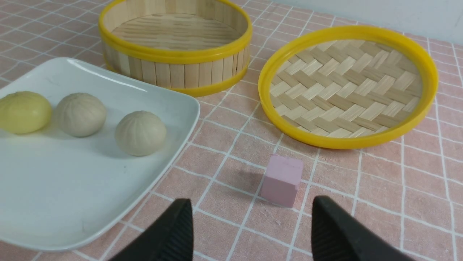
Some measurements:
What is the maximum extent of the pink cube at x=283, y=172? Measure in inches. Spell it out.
Two inches

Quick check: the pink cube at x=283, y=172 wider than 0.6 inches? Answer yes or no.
Yes

